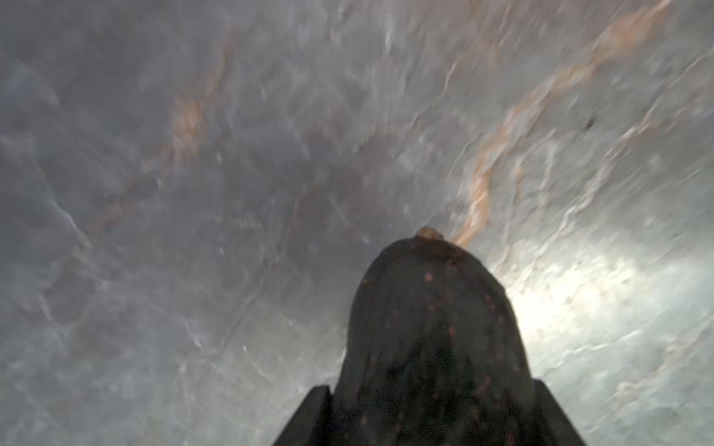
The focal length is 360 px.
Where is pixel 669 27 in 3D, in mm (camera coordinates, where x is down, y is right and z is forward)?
(-66, 112, 109)

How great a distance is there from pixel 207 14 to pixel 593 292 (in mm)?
177

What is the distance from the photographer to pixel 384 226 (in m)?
0.14

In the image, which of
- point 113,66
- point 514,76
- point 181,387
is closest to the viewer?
point 514,76

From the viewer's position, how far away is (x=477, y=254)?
0.14 metres

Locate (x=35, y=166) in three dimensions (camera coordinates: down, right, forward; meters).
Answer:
(-0.021, -0.123, 0.163)

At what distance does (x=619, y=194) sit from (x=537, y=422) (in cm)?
9.7

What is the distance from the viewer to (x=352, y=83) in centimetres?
13.4

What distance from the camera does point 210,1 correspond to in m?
0.14

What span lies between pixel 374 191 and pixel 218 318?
82 millimetres

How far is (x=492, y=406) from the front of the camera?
0.217 feet

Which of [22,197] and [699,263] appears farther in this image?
[22,197]

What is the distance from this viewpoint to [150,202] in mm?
157

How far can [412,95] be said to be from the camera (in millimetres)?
131

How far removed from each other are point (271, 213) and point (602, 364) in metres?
0.15

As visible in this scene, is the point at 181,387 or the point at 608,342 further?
the point at 181,387

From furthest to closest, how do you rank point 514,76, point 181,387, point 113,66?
point 181,387, point 113,66, point 514,76

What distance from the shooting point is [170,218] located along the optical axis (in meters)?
0.16

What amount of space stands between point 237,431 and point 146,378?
43mm

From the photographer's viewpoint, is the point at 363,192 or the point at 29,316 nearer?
the point at 363,192

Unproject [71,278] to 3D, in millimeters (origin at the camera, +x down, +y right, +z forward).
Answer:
(20, -113, 170)

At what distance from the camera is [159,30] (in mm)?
143

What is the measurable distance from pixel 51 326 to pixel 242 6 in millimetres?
146
